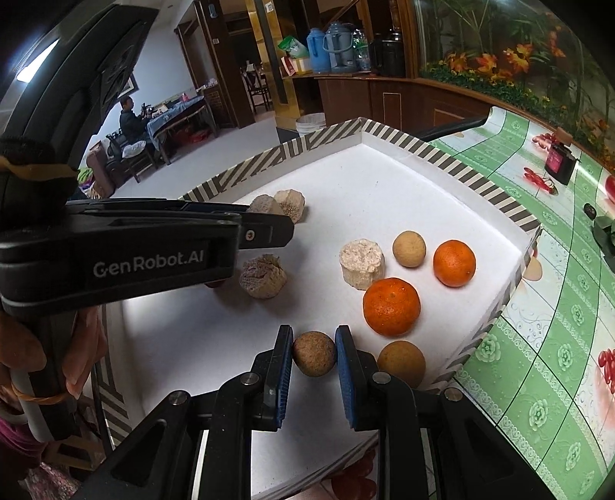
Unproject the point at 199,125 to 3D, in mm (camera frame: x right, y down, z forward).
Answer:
(-1731, -2325, 2913)

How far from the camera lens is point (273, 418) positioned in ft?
0.21

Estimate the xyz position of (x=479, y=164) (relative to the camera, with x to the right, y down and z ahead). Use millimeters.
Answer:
(234, -149, 238)

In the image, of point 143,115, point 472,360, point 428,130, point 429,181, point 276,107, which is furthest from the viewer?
point 143,115

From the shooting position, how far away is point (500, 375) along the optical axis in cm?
10.2

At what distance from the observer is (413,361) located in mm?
100

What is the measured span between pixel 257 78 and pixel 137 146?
7.469ft

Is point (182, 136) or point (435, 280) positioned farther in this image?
point (182, 136)

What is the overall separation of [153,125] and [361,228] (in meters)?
3.70

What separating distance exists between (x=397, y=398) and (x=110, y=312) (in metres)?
0.23

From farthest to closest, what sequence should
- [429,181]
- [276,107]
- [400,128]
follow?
[276,107] > [400,128] > [429,181]

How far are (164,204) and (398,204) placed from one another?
7.16 inches

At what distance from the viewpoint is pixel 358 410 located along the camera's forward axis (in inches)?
2.58

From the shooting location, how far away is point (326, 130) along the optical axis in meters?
0.22

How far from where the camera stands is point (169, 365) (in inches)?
5.43

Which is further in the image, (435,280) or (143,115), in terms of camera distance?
(143,115)

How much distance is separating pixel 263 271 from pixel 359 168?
0.16 m

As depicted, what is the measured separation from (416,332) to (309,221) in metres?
0.12

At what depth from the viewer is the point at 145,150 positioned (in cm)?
259.0

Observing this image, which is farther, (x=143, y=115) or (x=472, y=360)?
(x=143, y=115)

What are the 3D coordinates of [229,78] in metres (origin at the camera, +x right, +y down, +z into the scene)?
(-1.137, -2.780, 2.376)

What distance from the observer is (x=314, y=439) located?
10.3 cm

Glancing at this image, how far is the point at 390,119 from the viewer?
111.9cm
